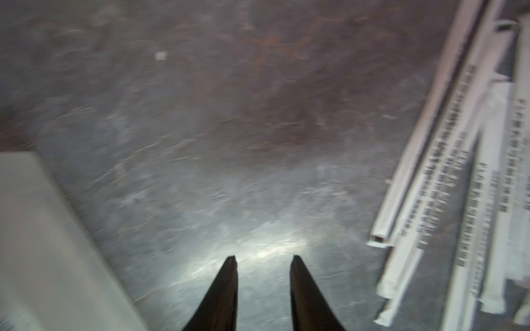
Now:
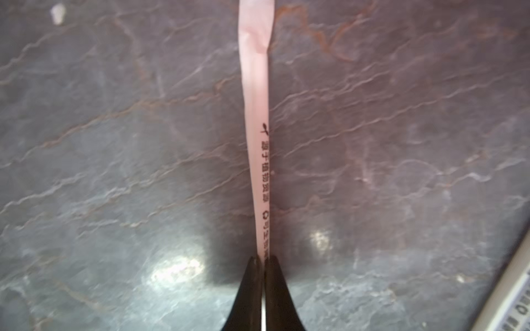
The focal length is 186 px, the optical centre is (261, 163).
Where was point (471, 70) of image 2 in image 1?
[374, 56]
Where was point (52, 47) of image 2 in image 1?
[158, 71]
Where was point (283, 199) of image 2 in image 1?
[275, 138]
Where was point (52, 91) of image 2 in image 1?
[157, 92]
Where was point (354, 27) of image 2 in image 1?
[304, 42]
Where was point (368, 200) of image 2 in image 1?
[323, 135]
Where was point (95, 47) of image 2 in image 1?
[177, 69]
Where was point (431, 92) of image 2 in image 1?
[352, 71]
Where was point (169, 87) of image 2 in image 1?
[212, 84]
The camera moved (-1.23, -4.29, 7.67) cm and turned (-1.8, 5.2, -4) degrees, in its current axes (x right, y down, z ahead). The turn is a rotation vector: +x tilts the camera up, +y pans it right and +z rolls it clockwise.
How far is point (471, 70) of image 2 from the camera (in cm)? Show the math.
Match in image 1: (374, 56)
Lens distortion: small, but non-square pixels can throw off triangulation
Depth by eye ≈ 8.8 cm
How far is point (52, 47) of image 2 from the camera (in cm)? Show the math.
Match in image 1: (158, 71)
Lens distortion: small, but non-square pixels can throw off triangulation
Depth by eye ≈ 8.0 cm
